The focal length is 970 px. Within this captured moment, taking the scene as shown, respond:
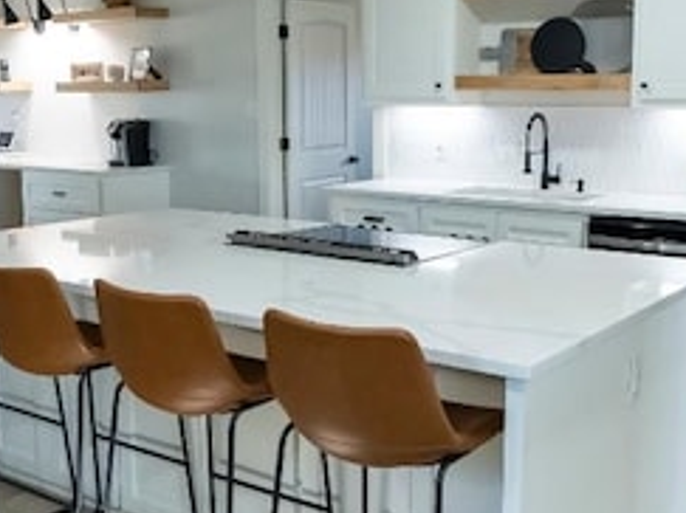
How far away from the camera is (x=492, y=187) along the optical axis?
5140 mm

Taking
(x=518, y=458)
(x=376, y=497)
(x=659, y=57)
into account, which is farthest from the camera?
(x=659, y=57)

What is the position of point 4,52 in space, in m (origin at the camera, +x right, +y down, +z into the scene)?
(-2.80, -1.69, 7.82)

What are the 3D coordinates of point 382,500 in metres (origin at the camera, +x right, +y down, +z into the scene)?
(0.10, 0.63, 2.52)

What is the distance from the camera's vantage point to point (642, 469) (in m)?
2.59

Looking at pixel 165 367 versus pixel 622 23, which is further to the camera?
pixel 622 23

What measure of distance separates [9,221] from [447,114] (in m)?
3.95

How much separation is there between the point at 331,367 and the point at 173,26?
5.10m

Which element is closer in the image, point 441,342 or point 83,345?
point 441,342

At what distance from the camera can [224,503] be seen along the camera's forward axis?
288 cm

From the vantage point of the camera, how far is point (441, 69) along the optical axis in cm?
497

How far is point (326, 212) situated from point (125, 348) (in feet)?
13.1

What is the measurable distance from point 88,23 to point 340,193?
2990 millimetres

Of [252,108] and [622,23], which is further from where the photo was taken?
[252,108]

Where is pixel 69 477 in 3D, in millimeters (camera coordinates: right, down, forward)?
(-940, 756, 3293)

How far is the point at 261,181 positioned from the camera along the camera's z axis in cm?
623

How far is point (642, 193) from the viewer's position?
4814 millimetres

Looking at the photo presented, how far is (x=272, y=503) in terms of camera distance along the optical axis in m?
2.55

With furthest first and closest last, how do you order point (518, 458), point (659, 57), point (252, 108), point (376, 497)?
point (252, 108) > point (659, 57) > point (376, 497) > point (518, 458)

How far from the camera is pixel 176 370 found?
2288 mm

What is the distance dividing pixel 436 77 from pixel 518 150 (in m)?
0.62

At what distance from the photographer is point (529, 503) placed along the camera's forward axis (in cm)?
203

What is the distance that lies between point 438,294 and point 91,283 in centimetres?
94
